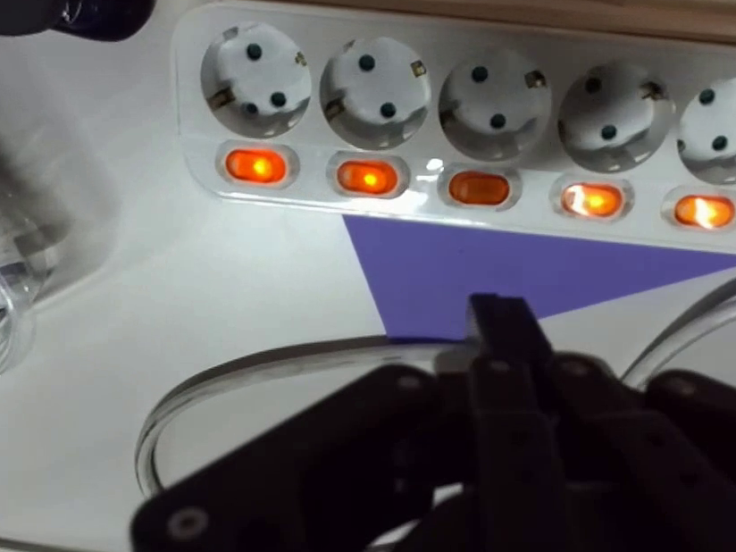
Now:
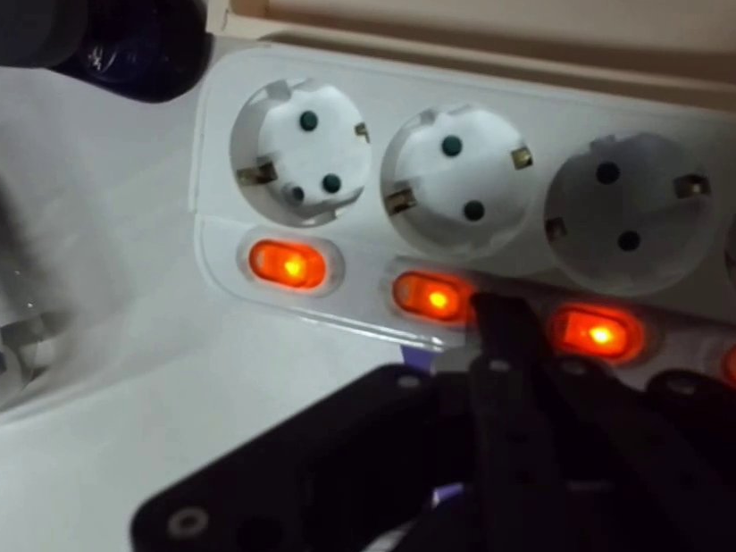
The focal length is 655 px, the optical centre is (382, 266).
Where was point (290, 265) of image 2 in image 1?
[258, 167]
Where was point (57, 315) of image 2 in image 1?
[55, 226]
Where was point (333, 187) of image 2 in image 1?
[280, 101]
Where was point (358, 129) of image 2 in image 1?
[297, 59]
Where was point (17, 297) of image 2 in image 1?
[14, 216]
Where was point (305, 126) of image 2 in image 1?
[251, 56]
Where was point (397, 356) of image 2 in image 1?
[341, 224]
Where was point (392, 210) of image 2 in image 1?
[330, 117]
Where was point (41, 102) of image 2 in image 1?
[7, 47]
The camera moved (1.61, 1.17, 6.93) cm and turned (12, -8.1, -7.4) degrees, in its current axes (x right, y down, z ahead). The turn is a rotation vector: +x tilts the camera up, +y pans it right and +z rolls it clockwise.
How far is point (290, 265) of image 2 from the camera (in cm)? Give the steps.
Same point in image 1: (258, 167)
Lens distortion: small
Corrected for the turn = (258, 167) rotated by (-12, 8.1, 7.4) degrees = (358, 296)
Disparity in x = 358 - 290 = 68 px
Pixels from centre = 358 - 382 = -24 px
Depth = (focal length * move right - pixels from centre * move ahead) / disparity = (655 * 1.61 - (-24) * 6.93) / 68 = (1054.55 - (-166.32)) / 68 = 1220.87 / 68 = 18.0 cm
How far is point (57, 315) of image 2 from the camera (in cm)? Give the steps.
Same point in image 1: (55, 226)
Lens distortion: small
Corrected for the turn = (55, 226) rotated by (-12, 8.1, 7.4) degrees = (162, 328)
Disparity in x = 162 - 57 = 105 px
Pixels from centre = 162 - 382 = -220 px
Depth = (focal length * move right - pixels from centre * move ahead) / disparity = (655 * 1.61 - (-220) * 6.93) / 105 = (1054.55 - (-1524.6)) / 105 = 2579.15 / 105 = 24.6 cm
